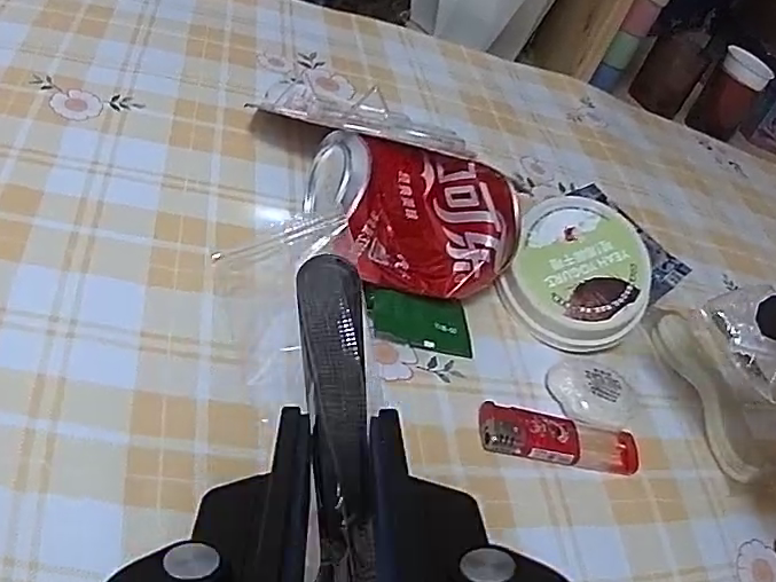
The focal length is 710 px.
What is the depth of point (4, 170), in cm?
31.8
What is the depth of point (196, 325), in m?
0.29
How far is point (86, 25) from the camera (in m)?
0.44
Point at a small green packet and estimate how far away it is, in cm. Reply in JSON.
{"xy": [431, 324], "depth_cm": 32.7}
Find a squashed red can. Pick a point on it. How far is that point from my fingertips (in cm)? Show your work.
Where the fingertips would meet: pixel (333, 430), depth ~ 13.1 cm
Squashed red can: pixel (431, 221), depth ~ 34.5 cm
Forward = object depth - fingertip depth = 34.5 - 13.1 = 21.4 cm
Right of the fingertips ~ 4.8 cm
Down from the fingertips ~ -4.7 cm
Total distance = sqrt(forward**2 + right**2 + down**2) = sqrt(21.4**2 + 4.8**2 + (-4.7)**2) = 22.4 cm
